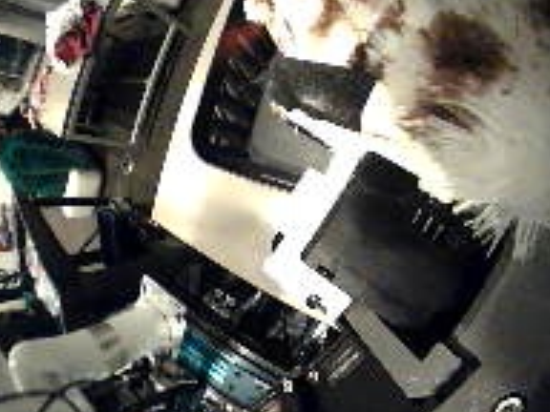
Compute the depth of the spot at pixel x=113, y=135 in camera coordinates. 152.4 cm
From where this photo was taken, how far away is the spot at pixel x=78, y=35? 63.8 cm
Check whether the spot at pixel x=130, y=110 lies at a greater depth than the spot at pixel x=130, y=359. yes
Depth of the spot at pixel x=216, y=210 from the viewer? 42.1 cm
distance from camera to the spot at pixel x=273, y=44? 34.0 cm
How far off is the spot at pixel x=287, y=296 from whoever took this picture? 37.6 cm
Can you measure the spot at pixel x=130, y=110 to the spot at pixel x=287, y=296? 184.9 cm
